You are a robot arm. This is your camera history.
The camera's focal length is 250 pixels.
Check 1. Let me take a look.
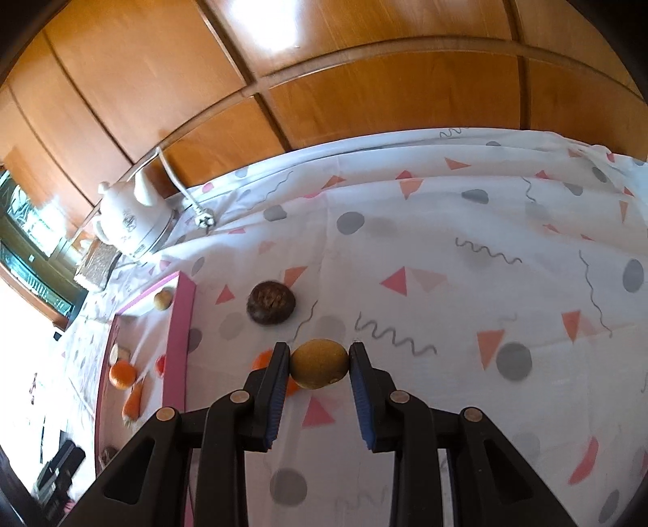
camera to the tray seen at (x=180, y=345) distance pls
9.2 inches
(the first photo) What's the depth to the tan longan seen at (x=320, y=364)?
4.3 inches
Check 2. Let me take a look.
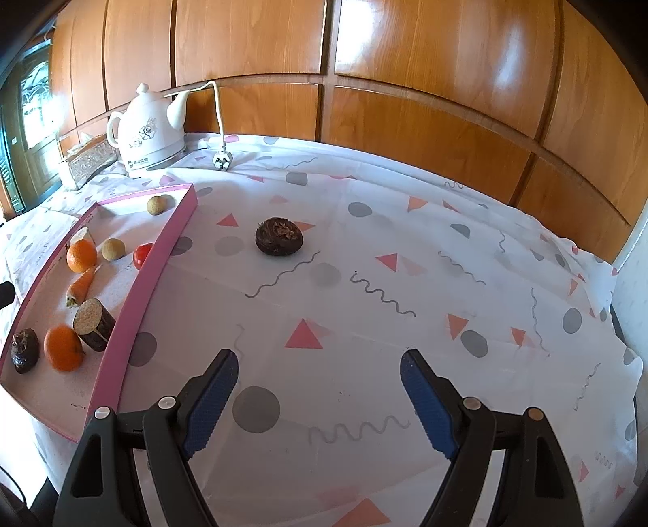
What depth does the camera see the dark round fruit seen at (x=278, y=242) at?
8.8 inches
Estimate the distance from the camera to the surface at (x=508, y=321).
8.1 inches
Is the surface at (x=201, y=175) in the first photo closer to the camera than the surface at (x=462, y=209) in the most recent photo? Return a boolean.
False
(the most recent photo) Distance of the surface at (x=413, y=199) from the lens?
11.3 inches
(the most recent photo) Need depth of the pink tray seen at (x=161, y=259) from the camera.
8.0 inches
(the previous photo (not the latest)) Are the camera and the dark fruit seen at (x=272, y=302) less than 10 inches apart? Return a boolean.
True
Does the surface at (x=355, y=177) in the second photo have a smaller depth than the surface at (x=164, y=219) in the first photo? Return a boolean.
True
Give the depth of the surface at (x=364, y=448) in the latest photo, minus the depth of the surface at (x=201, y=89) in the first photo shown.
-5.8 inches
